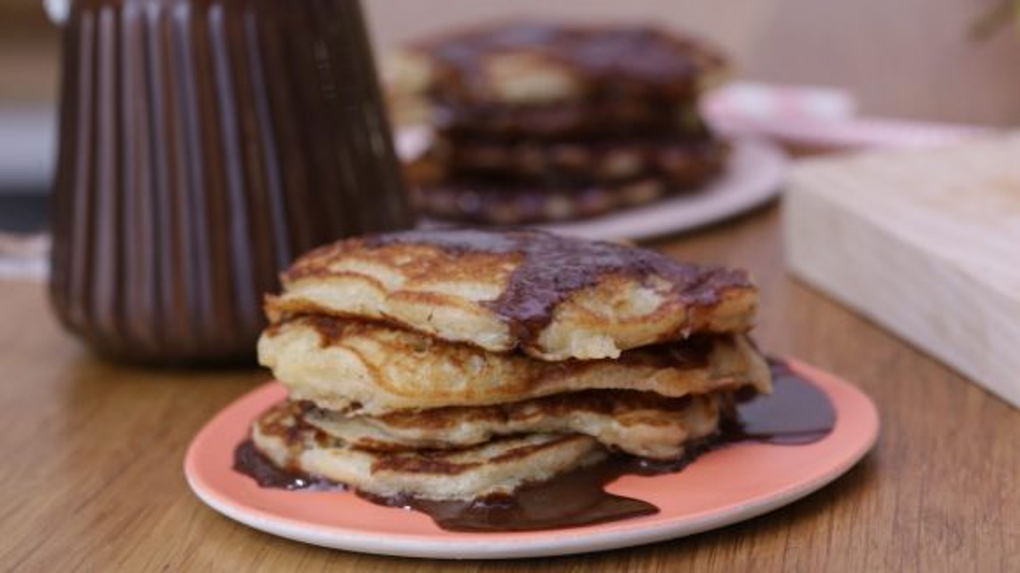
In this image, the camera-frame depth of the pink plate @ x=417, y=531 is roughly 591 millimetres.
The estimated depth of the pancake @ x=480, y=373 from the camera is 605 millimetres.
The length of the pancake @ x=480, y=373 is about 137 millimetres.
